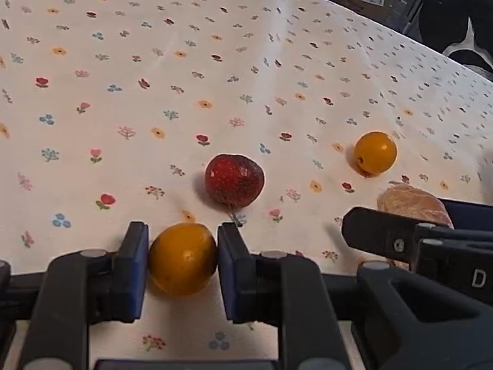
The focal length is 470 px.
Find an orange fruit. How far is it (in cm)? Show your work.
Position in the image: (184, 252)
Opposite edges: (182, 222), (182, 295)
Size in pixels = 295 - 222 = 73 px
Physical size ≈ 2.3 cm
Distance from the camera = focal length · physical size / size in pixels = 470 · 2.3 / 73 = 14.8 cm
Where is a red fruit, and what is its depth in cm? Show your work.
Position in the image: (233, 180)
Opposite edges: (204, 179), (263, 182)
Size in pixels = √((263 - 204)² + (182 - 179)²) = 59 px
Physical size ≈ 2.5 cm
Distance from the camera = focal length · physical size / size in pixels = 470 · 2.5 / 59 = 19.9 cm
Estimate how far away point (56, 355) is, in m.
0.06
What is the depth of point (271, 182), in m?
0.23
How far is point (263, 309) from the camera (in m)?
0.10
